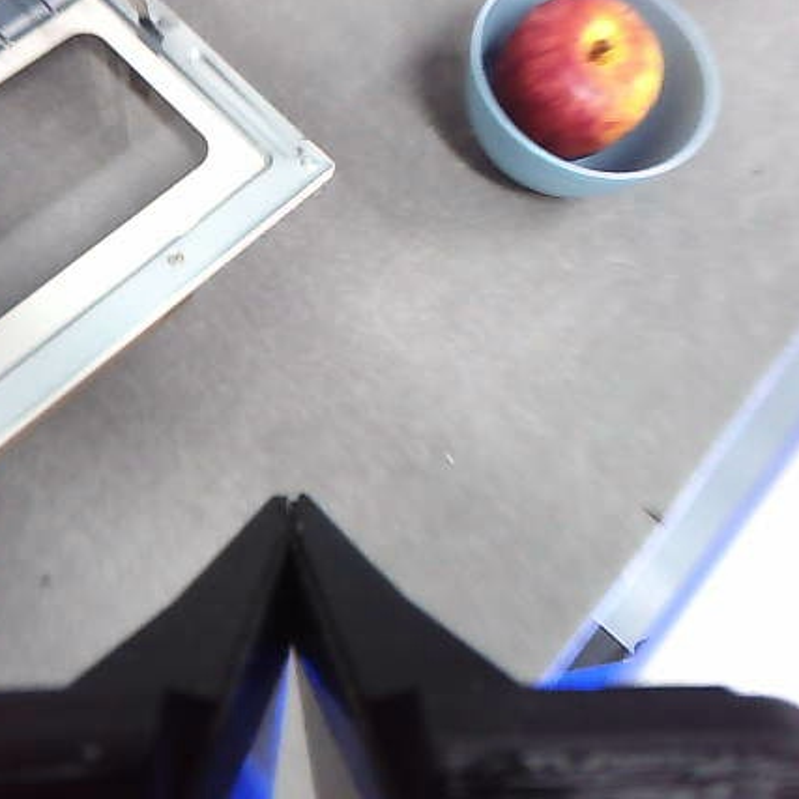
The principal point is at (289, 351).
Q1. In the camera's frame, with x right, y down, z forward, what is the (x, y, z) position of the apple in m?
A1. (0.131, -0.125, 0.388)

